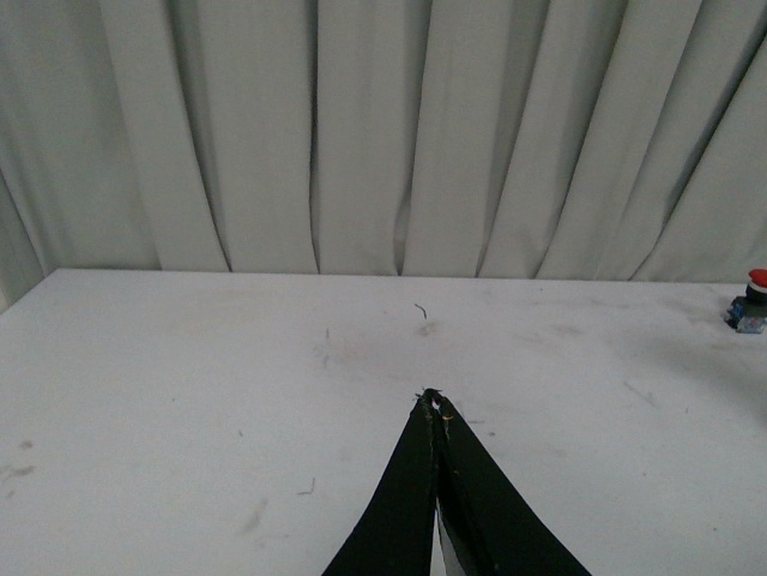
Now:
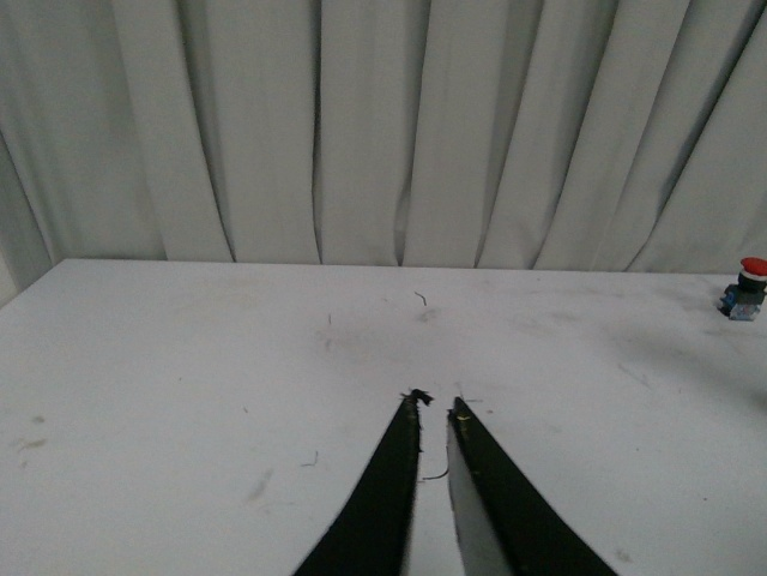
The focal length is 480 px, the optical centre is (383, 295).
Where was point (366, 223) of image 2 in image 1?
[364, 233]
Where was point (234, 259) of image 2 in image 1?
[230, 269]
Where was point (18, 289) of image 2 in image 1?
[8, 302]
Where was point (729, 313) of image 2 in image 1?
[736, 326]
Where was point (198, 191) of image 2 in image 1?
[192, 201]
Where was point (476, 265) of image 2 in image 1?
[477, 275]
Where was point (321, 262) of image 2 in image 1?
[319, 272]
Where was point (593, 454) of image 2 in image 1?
[599, 480]
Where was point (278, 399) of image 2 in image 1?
[274, 420]
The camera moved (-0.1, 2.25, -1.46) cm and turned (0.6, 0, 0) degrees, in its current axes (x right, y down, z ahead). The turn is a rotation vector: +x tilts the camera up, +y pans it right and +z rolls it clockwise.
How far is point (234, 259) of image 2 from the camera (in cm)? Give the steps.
In image 1: (230, 269)
Lens distortion: small
Without the rotation = (230, 269) rotated by (-0.6, 0, 0) degrees = (230, 274)
Shift in y = 274 - 259 = 15 px
Pixels from centre = 274 - 295 = -21 px
Depth = (focal length * move down - pixels from centre * move ahead) / shift = (480 * 2.25 - (-21) * (-1.46)) / 15 = (1080 - 30.66) / 15 = 1049.34 / 15 = 70.0 cm
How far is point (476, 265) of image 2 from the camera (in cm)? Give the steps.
In image 1: (477, 275)
Lens distortion: small
Without the rotation = (477, 275) rotated by (-0.6, 0, 0) degrees = (477, 280)
Shift in y = 280 - 265 = 15 px
Pixels from centre = 280 - 295 = -15 px
Depth = (focal length * move down - pixels from centre * move ahead) / shift = (480 * 2.25 - (-15) * (-1.46)) / 15 = (1080 - 21.9) / 15 = 1058.1 / 15 = 70.5 cm
